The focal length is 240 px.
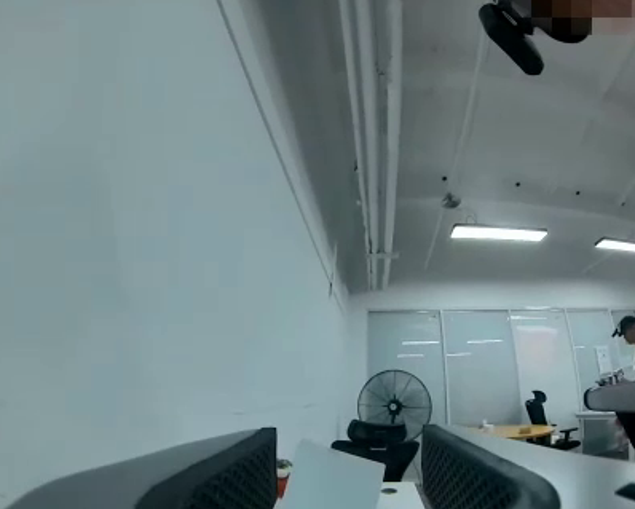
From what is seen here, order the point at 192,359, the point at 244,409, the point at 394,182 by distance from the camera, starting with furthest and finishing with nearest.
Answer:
1. the point at 394,182
2. the point at 244,409
3. the point at 192,359

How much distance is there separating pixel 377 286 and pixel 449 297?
1069mm

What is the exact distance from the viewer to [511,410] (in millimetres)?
2046

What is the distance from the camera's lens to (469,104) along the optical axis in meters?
1.452

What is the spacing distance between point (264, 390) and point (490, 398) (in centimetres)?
306.8

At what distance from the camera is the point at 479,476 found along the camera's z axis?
0.040m

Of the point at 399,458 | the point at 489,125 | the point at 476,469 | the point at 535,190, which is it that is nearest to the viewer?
the point at 476,469

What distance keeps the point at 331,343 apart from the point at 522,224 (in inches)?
128.41

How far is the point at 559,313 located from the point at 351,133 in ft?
12.633

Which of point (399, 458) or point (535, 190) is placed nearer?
point (399, 458)

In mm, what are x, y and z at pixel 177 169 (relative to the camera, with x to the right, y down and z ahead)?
(-328, -209, 547)

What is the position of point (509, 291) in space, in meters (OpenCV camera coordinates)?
(2.861, 0.420, 2.920)

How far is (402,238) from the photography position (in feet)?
11.811

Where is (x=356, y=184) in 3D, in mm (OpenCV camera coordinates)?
(455, -857, 2919)

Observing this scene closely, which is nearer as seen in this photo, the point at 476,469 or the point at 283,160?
the point at 476,469

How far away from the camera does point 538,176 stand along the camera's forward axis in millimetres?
2389

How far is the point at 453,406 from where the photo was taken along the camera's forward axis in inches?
90.52

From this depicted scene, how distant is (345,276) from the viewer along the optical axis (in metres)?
3.250

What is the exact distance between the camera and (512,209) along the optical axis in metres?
2.740

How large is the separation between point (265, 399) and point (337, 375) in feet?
5.361

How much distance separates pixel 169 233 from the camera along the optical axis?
514 millimetres

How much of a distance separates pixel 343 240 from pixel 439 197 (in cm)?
137.4
